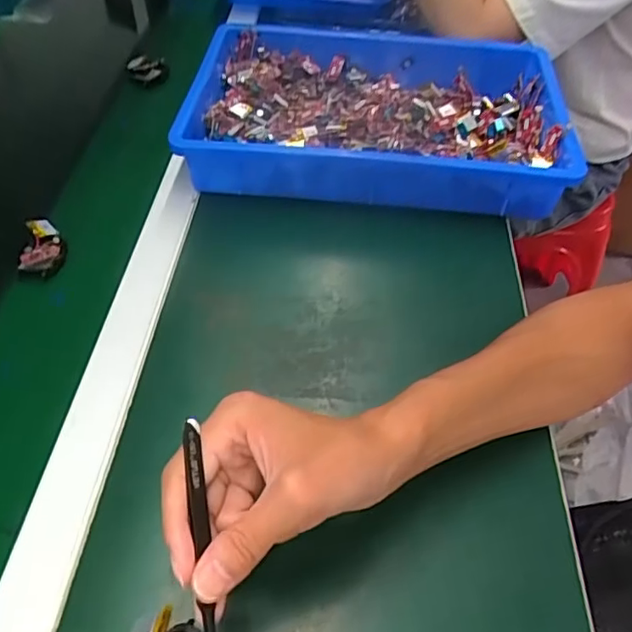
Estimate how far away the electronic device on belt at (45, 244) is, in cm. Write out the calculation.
Endpoints: (43, 218), (43, 277)
Physical size ≈ 5.3 cm
Apparent size = 277 - 218 = 59 px
Focal length ≈ 590 px
Distance = focal length * physical size / apparent size = 590 * 5.3 / 59 = 53.0 cm
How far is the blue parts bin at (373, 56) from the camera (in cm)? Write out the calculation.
Endpoints: (172, 124), (584, 156)
Physical size ≈ 43.5 cm
Apparent size = sqrt((584 - 172)^2 + (156 - 124)^2) = 413 px
Distance = focal length * physical size / apparent size = 590 * 43.5 / 413 = 62.1 cm
